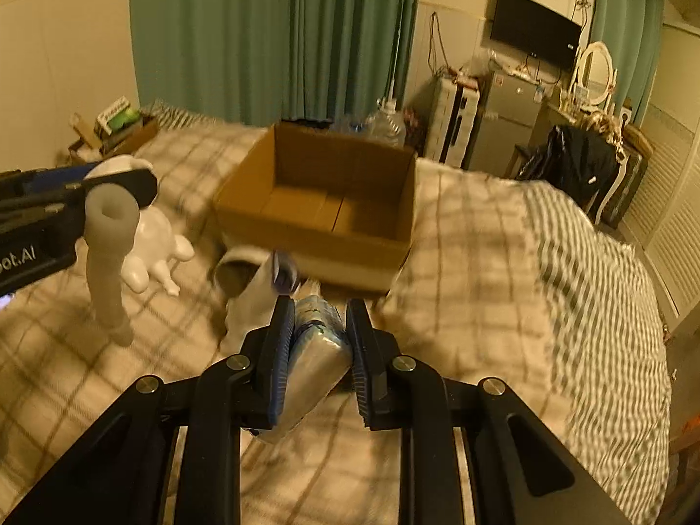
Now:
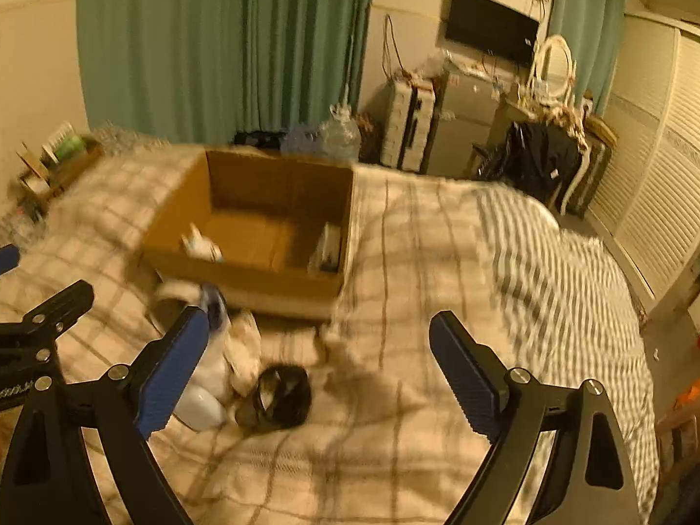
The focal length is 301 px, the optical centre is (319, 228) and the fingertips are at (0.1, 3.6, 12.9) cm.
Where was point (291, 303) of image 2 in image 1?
[357, 273]
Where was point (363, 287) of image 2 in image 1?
[418, 266]
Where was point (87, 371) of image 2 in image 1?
[145, 332]
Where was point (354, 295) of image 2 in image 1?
[409, 273]
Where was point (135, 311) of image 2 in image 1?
[197, 274]
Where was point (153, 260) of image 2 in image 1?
[223, 223]
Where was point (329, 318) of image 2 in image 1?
[388, 292]
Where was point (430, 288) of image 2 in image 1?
[481, 269]
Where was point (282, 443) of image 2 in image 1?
[345, 405]
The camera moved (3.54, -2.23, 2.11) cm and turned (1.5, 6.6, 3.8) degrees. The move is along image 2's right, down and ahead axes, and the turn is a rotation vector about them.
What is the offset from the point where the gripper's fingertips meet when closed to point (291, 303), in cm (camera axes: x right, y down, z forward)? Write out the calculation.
Same point in image 1: (357, 273)
Lens distortion: small
With the camera's turn undone = (357, 273) rotated by (-1.5, -6.6, -3.8) degrees = (325, 279)
Disparity in x = 325 − 291 = 34 px
Pixels from centre = 325 − 319 = 6 px
Depth = (focal length × move right − pixels from centre × move ahead) ÷ disparity = (301 × 3.54 − 6 × 2.11) ÷ 34 = (1065.54 − 12.66) ÷ 34 = 1052.88 ÷ 34 = 31.0 cm
Right of the camera ≈ -3.0 cm
Down from the camera ≈ 7.9 cm
From the fingertips = (right, down, depth) − fingertips = (-3.0, 7.9, 31.0) − (0.1, 3.6, 12.9) = (-3.1, 4.3, 18.1) cm
Between the fingers? no
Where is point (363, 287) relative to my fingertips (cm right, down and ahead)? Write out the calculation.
Same point in image 1: (418, 266)
Lens distortion: too large to triangulate
Estimated depth ≈ 37.5 cm
Right of the camera ≈ 5.5 cm
Down from the camera ≈ 7.6 cm
From the fingertips = (right, down, depth) − fingertips = (5.5, 7.6, 37.5) − (0.1, 3.6, 12.9) = (5.4, 4.0, 24.6) cm
Between the fingers? no
